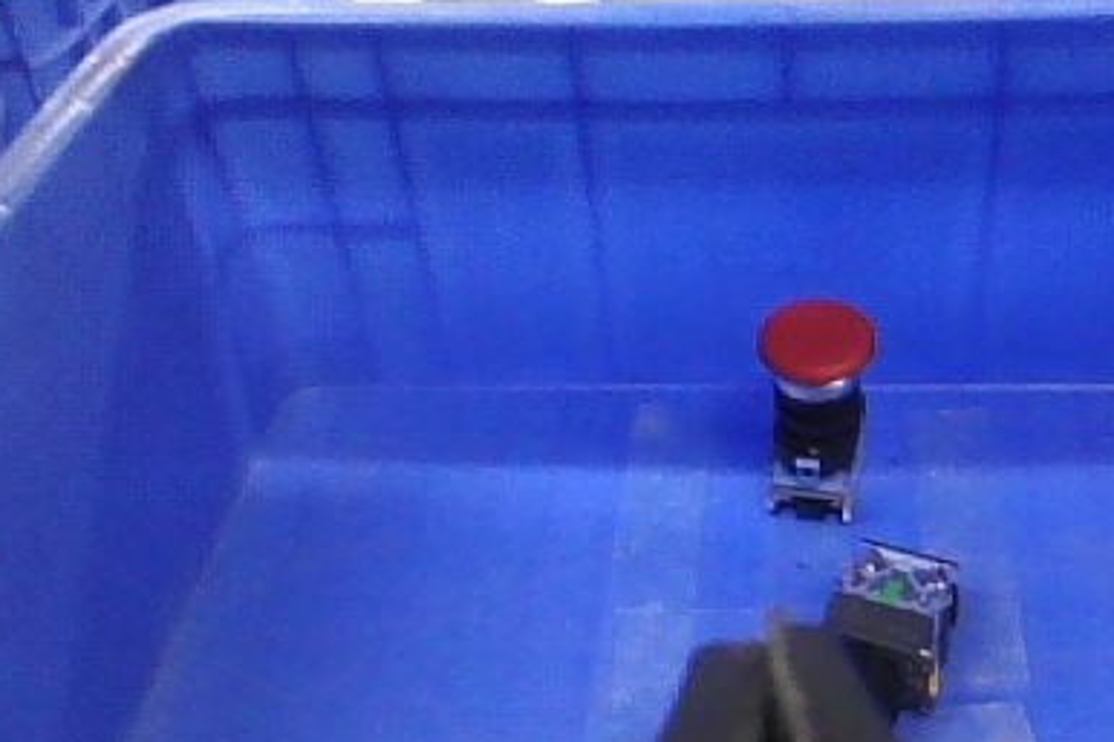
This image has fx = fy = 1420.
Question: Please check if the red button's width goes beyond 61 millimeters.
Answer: No

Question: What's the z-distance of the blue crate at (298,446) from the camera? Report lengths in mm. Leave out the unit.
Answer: 537

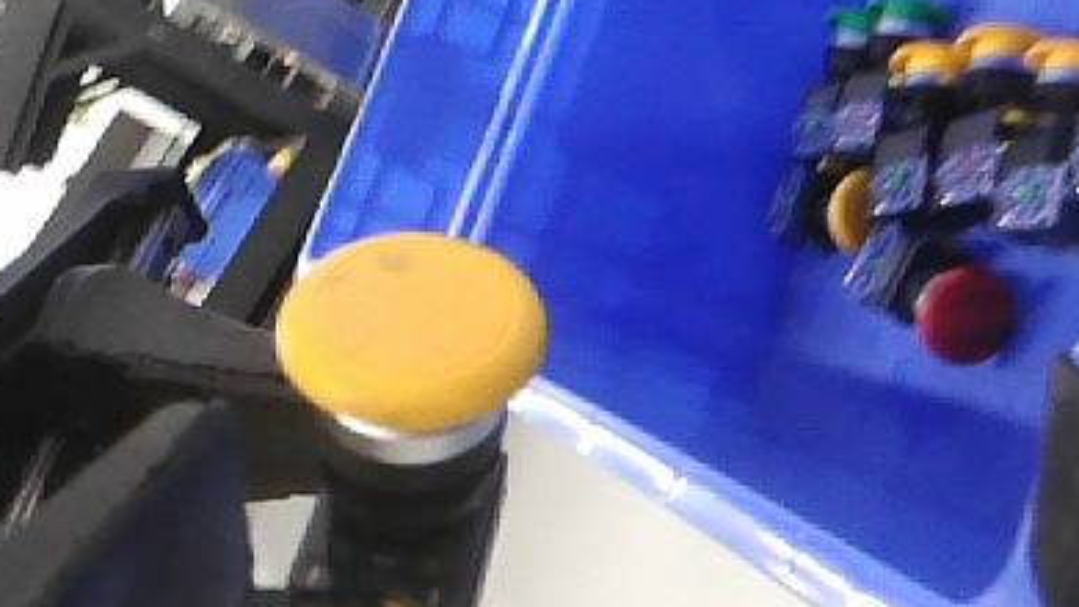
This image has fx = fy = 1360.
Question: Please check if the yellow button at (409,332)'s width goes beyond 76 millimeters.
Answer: No

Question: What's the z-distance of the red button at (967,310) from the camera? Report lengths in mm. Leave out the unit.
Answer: 513

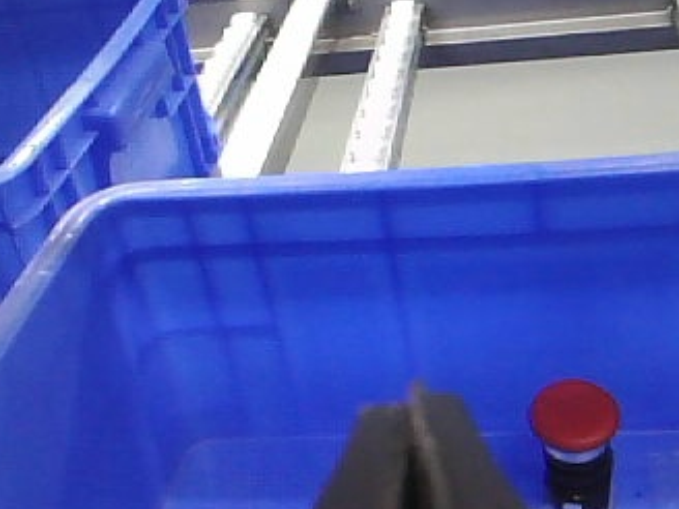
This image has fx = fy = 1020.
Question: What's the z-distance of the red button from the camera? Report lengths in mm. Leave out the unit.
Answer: 440

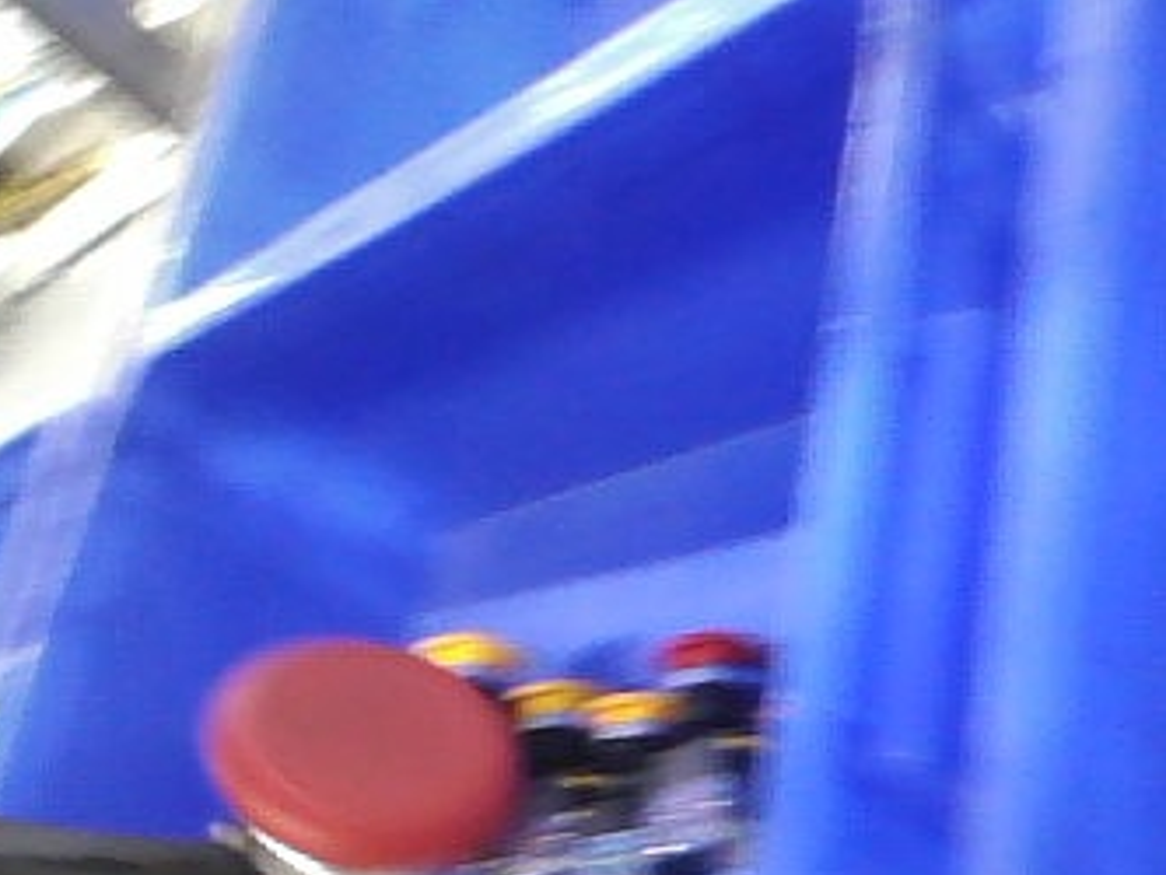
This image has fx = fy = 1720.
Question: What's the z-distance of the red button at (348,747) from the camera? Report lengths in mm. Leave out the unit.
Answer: 210

